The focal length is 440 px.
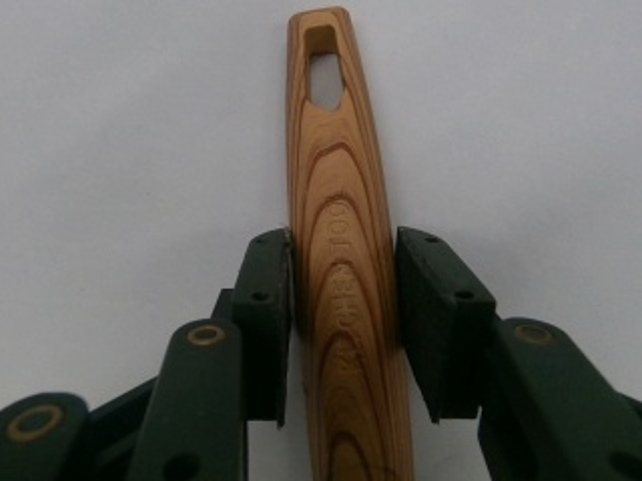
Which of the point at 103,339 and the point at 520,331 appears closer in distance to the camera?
the point at 520,331

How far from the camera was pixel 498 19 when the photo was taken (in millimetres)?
115

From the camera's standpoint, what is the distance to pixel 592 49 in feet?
0.369

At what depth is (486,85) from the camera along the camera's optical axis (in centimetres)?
11.3

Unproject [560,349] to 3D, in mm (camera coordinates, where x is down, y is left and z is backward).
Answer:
(16, -35, -66)

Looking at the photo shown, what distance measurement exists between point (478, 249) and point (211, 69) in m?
0.085

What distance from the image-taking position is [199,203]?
113 millimetres

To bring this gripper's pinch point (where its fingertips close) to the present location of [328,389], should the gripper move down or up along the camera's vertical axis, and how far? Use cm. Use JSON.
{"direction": "down", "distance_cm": 2.2}

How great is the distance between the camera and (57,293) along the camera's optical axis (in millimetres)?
113

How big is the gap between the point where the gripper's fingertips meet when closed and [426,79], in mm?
55

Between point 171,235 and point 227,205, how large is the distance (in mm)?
17

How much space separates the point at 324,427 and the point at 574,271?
71mm

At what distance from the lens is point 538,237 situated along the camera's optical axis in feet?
0.358

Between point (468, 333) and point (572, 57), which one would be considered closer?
point (468, 333)

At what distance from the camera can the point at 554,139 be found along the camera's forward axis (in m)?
0.111

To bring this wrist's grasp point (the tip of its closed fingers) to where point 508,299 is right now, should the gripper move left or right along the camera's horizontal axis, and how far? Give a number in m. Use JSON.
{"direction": "right", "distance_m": 0.042}

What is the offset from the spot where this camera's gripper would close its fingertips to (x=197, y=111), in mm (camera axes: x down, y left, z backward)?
(-42, 37, -2)

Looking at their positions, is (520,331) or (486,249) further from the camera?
(486,249)

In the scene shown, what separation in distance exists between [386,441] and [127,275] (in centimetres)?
7.5

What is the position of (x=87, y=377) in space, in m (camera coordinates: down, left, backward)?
(0.036, 0.061, -0.110)

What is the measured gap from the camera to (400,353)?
9.2 cm

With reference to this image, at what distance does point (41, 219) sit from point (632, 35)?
0.161 meters

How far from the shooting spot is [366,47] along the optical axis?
105 mm

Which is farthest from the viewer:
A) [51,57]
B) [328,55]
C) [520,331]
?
[51,57]

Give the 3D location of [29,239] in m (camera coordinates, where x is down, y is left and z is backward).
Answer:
(0.000, 0.080, -0.114)

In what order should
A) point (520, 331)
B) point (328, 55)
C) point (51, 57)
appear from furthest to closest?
point (51, 57) → point (328, 55) → point (520, 331)

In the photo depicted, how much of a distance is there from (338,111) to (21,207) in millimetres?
91
